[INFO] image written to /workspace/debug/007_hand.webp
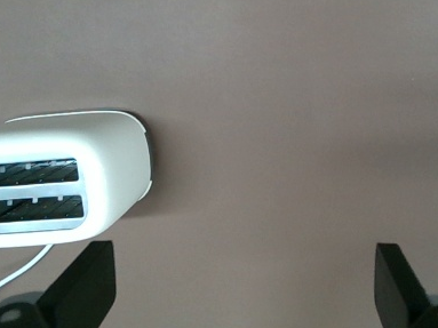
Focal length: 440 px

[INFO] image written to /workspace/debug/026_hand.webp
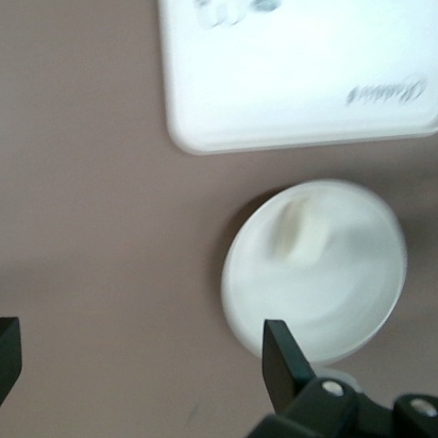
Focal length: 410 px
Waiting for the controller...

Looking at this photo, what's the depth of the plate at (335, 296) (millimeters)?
452
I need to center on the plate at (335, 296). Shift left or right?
right
